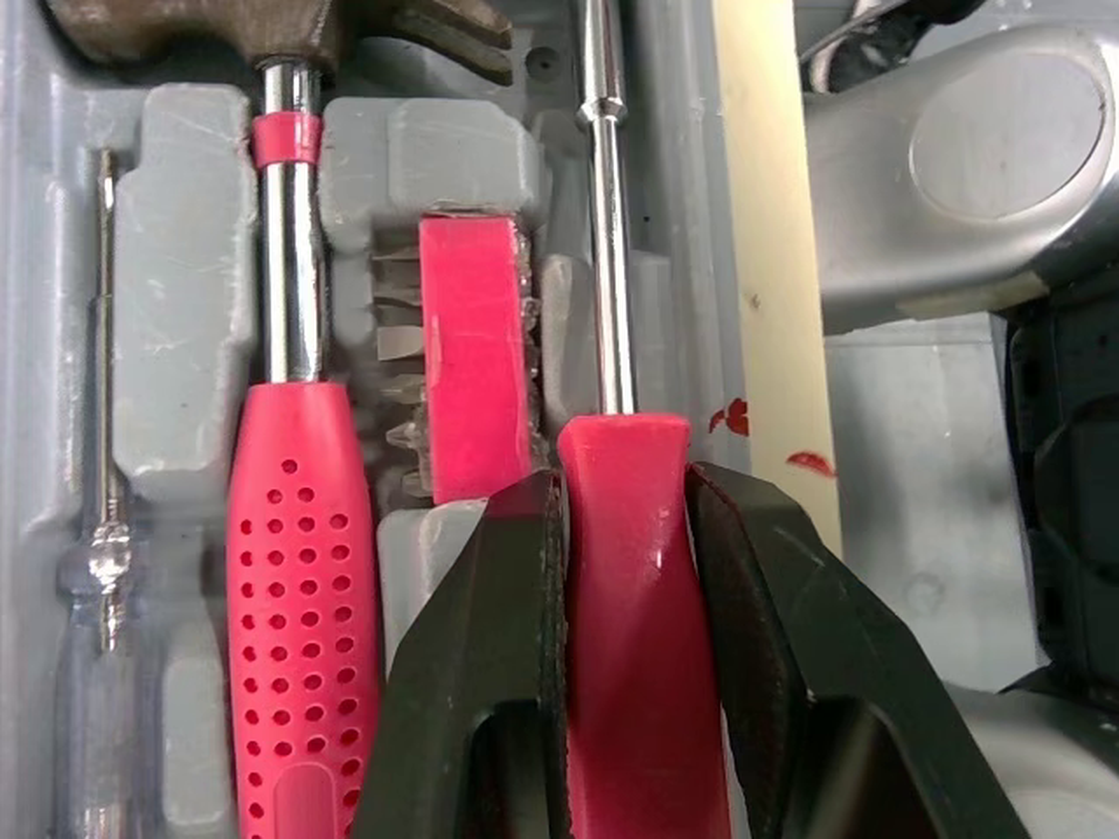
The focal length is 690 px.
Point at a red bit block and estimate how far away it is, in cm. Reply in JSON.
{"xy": [478, 348], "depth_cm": 10.6}
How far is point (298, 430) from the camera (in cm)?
10.2
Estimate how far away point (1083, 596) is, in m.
0.24
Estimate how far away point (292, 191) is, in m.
0.11
